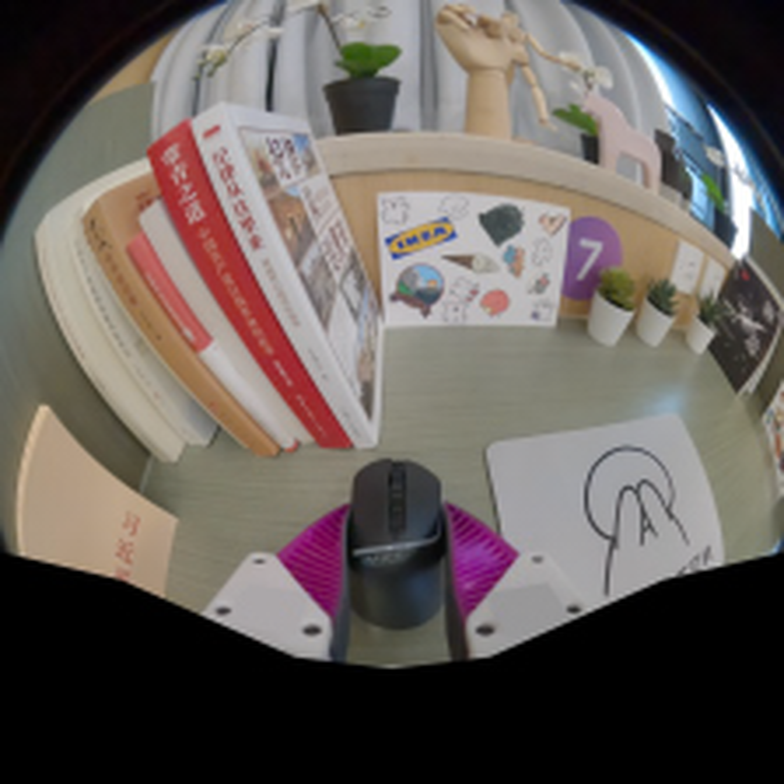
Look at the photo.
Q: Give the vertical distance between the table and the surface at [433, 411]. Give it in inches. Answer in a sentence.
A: The surface at [433, 411] is 0.0 inches above the table.
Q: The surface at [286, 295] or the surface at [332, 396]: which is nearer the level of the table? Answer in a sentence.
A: The one that's lower is the surface at [332, 396].
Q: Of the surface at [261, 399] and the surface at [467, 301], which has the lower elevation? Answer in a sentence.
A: Of the surface at [261, 399] and the surface at [467, 301], the surface at [467, 301] is lower.
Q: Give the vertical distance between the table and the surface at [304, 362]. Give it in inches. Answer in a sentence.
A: Measured up from the table, the surface at [304, 362] is at 3.6 inches.
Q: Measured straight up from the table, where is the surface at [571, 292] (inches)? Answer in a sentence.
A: Relative to the table, the height of the surface at [571, 292] is 1.4 inches.
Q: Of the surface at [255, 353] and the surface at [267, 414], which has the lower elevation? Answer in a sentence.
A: Of the surface at [255, 353] and the surface at [267, 414], the surface at [267, 414] is lower.
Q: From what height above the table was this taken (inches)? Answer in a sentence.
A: The camera is 7.9 inches above the table.
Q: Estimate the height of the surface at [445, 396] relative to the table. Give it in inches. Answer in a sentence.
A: Relative to the table, the height of the surface at [445, 396] is 0.0 inches.
